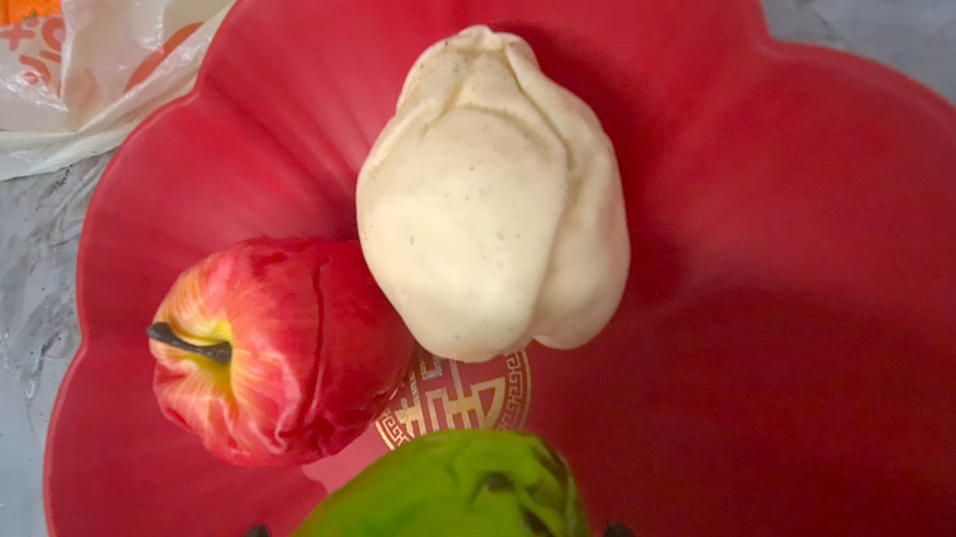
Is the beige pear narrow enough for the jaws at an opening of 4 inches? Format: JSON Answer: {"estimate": true}
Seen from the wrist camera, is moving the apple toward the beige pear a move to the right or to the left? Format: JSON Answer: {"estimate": "right"}
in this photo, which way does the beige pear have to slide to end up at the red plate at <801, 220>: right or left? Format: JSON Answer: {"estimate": "right"}
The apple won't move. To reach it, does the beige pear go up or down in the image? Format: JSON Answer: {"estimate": "down"}
